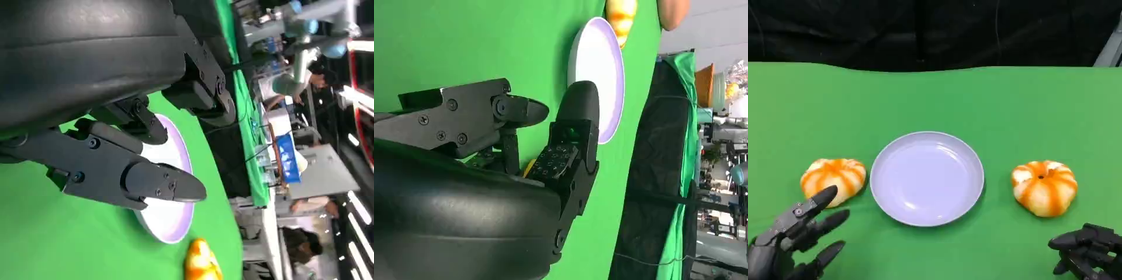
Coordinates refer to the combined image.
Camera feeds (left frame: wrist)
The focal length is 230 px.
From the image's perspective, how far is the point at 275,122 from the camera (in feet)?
6.864

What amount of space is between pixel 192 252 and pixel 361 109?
6214 mm

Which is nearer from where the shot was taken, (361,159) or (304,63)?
(304,63)

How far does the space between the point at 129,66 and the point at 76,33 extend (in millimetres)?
16

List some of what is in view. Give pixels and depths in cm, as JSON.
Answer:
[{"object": "plate", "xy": [170, 224], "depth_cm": 36.5}]

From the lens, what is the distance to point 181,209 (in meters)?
0.407

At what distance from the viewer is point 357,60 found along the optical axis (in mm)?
5073

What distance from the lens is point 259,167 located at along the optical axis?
1078 millimetres

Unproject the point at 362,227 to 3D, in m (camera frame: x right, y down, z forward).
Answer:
(3.228, 1.639, 4.257)

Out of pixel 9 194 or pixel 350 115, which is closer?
pixel 9 194

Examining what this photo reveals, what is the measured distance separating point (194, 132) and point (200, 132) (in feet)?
0.171

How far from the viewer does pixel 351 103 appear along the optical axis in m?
5.183

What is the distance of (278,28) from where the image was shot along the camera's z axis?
1459 millimetres

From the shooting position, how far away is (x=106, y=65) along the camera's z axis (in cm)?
6.3

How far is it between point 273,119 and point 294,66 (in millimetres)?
718

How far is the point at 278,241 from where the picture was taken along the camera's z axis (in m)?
1.640

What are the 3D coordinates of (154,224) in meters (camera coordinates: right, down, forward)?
(-0.051, 0.118, 0.324)

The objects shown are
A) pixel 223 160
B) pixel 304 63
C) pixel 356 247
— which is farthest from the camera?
pixel 356 247
